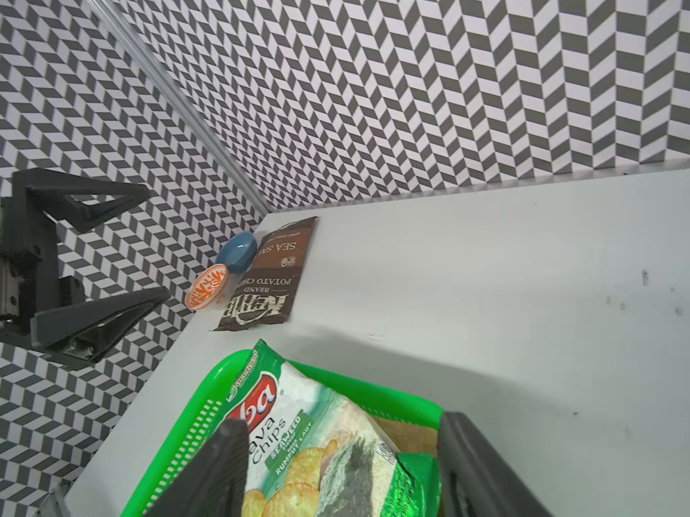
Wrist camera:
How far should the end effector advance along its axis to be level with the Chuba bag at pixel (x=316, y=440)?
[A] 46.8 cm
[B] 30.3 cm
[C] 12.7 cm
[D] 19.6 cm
C
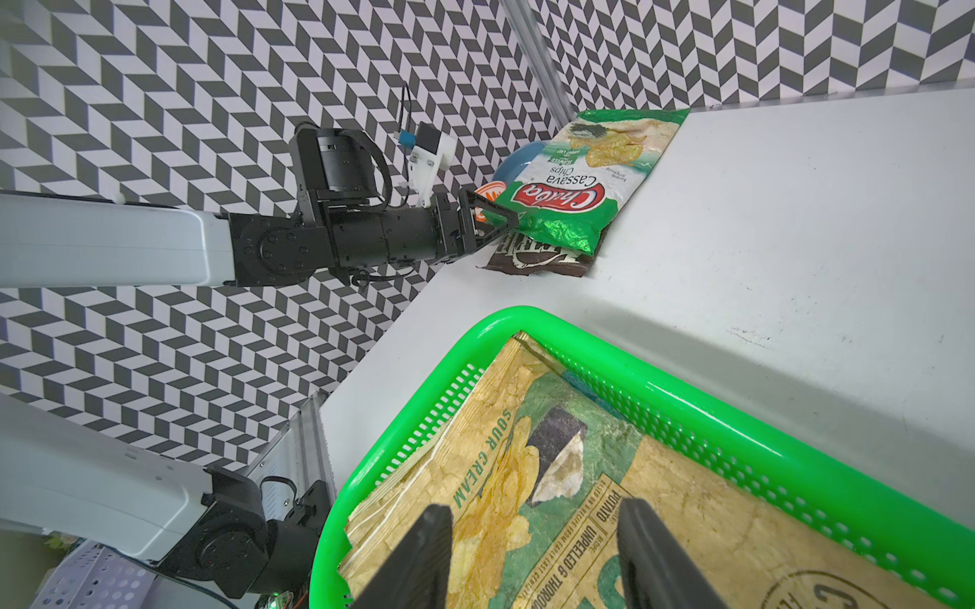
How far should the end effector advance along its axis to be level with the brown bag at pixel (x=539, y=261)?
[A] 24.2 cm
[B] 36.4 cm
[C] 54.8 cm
B
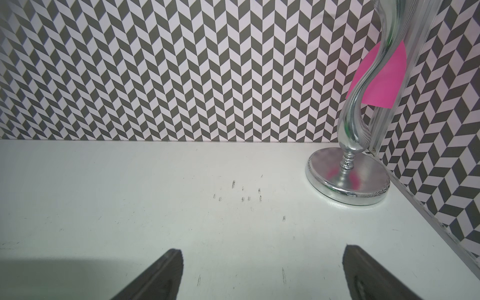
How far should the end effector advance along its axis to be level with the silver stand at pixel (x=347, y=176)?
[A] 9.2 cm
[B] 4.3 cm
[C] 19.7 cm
C
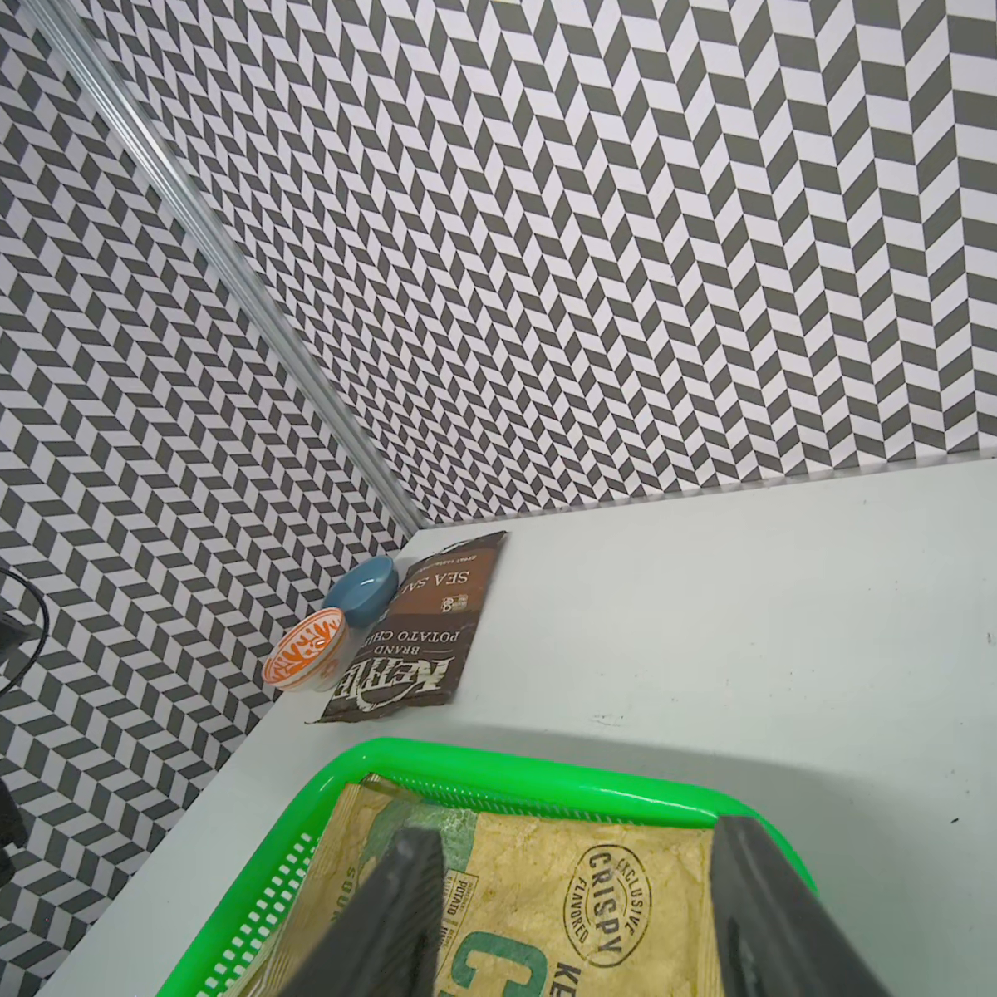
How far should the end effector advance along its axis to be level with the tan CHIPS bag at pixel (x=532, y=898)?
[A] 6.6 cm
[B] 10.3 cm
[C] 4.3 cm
B
